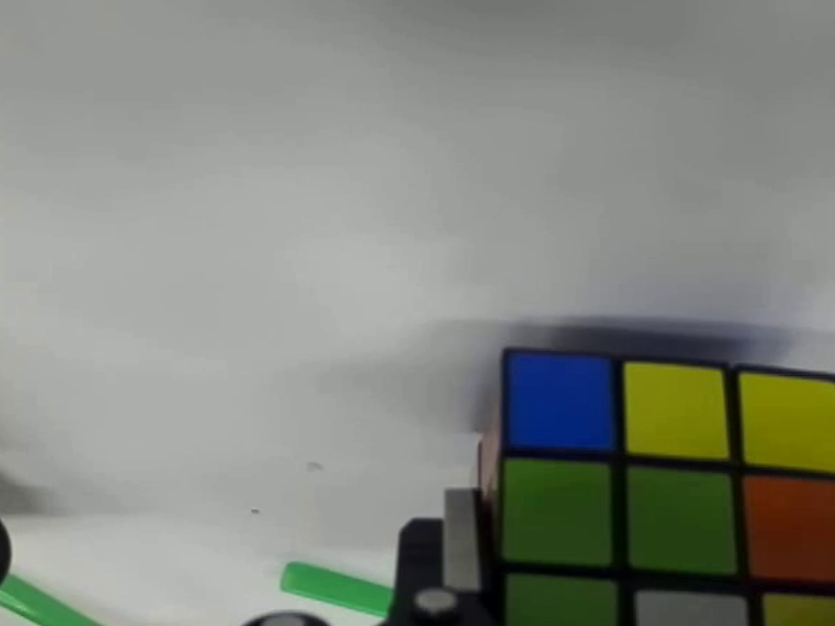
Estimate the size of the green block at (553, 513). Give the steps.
Physical size ~ 1.7 cm
Edges: (503, 513), (611, 513)
Size in pixels = 611 - 503 = 108 px
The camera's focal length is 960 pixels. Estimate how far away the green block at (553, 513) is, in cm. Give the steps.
Depth = focal length * physical size / size in pixels = 960 * 1.7 / 108 = 15.1 cm
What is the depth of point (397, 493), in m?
0.21
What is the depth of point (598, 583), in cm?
14.1
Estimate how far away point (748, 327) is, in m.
0.16
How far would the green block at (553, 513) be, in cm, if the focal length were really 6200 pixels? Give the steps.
Depth = focal length * physical size / size in pixels = 6200 * 1.7 / 108 = 97.6 cm
